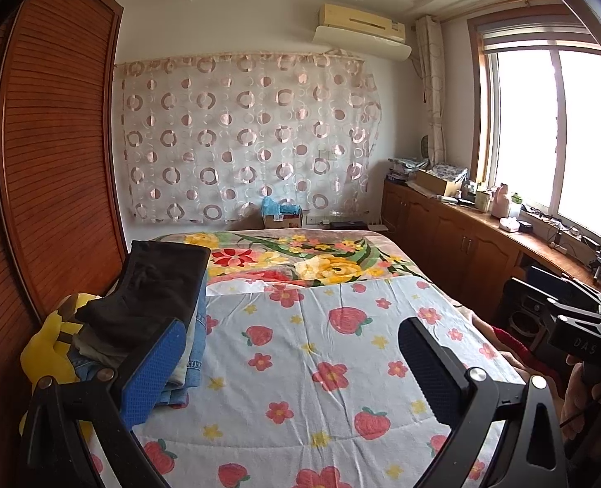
Which one is more in the foreground, the point at (318, 306) or the point at (382, 117)? Use a full sentence.
Looking at the point at (318, 306) and the point at (382, 117), the camera sits closer to the point at (318, 306).
Distance from camera: which is greater, the point at (261, 397) or the point at (315, 97)? Use a full sentence.
From the camera's viewpoint, the farther of the point at (261, 397) and the point at (315, 97) is the point at (315, 97).
Kindly provide the distance between the point at (317, 168) and the point at (315, 97). Use a full sentence.
The point at (317, 168) and the point at (315, 97) sit about 0.61 m from each other.
which is deeper the point at (317, 168) or the point at (509, 214)
Use a full sentence.
Measured from the camera, the farther of the point at (317, 168) and the point at (509, 214) is the point at (317, 168).
At what distance from the camera does the point at (314, 207) appear? Use a full sentence.
The point at (314, 207) appears at a camera distance of 2.20 m.
What distance is there between the point at (261, 397) and the point at (509, 214)? Use a full sentence.
A string stretched from the point at (261, 397) to the point at (509, 214) would measure 1.71 m.
What's the 3D distance the point at (314, 207) to the point at (382, 117)? Use a full sentence.
Measured in 3D, the distance from the point at (314, 207) to the point at (382, 117) is 1.03 m.
